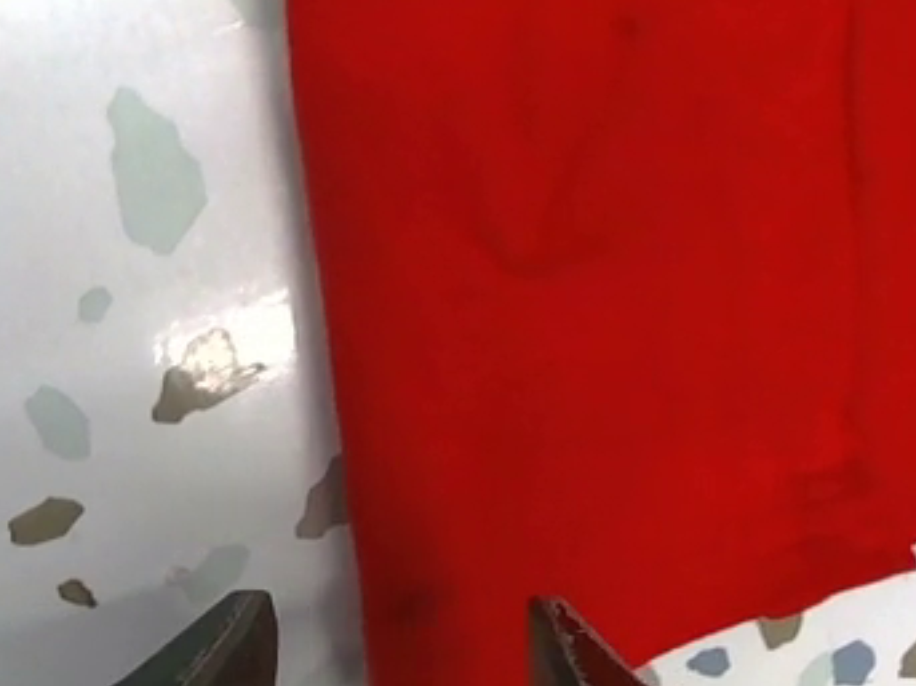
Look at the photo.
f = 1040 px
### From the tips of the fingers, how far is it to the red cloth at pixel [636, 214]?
approximately 0.081 m

